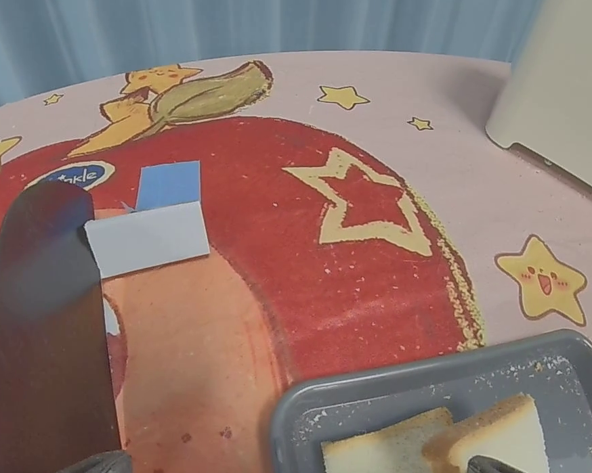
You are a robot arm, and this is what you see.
<question>Please determine how far apart the point at (197, 83) and the point at (500, 38) are. [m]</question>
<answer>about 1.016 m</answer>
<question>What is the distance between the camera and the point at (500, 38) (m)?</question>
<answer>about 0.904 m</answer>
<question>Calculate the distance from the point at (49, 196) to the point at (315, 411). [m]</question>
<answer>about 0.132 m</answer>
